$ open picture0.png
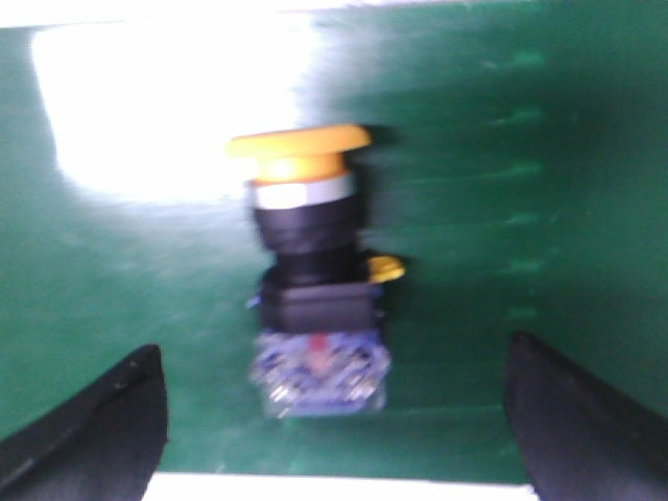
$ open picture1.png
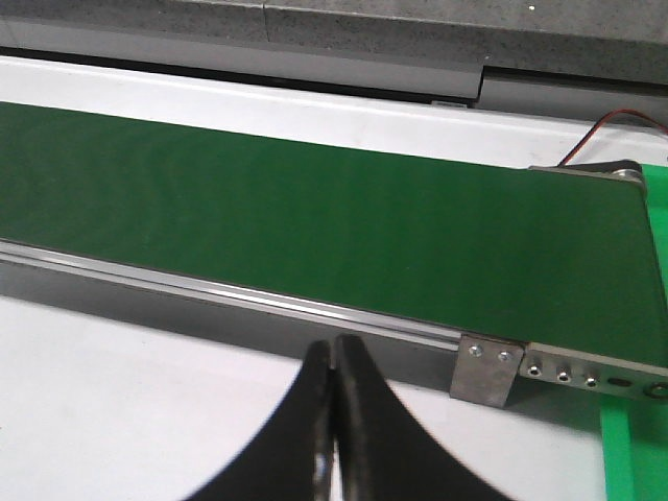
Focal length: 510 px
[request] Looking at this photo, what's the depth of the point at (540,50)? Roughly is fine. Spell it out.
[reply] Forty-seven centimetres
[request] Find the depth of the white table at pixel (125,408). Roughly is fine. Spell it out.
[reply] Thirty-three centimetres
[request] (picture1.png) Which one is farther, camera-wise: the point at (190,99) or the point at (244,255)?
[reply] The point at (190,99)
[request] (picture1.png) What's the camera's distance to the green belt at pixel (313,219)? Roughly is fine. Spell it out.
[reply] Thirty-four centimetres
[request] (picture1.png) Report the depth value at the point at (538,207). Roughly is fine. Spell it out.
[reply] Thirty-four centimetres
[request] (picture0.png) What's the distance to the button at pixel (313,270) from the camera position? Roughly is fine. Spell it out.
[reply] Sixteen centimetres
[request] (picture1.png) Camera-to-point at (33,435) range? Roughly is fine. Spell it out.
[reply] Thirty-two centimetres
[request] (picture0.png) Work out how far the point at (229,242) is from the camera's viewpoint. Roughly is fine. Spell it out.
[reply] Eighteen centimetres
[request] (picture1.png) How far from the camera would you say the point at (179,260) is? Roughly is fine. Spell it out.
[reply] Thirty-two centimetres
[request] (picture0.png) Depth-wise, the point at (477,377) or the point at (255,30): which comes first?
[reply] The point at (255,30)
